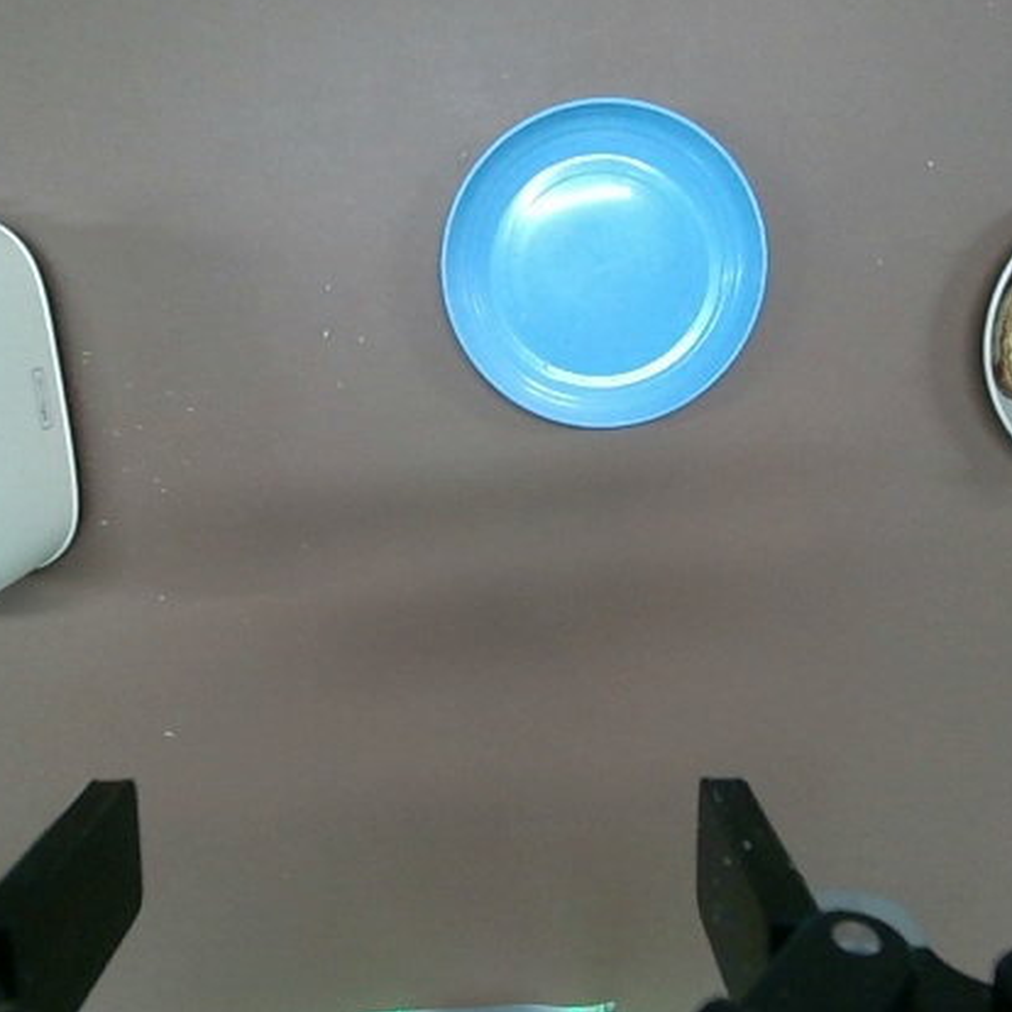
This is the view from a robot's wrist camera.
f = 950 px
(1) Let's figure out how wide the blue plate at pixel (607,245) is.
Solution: 0.198 m
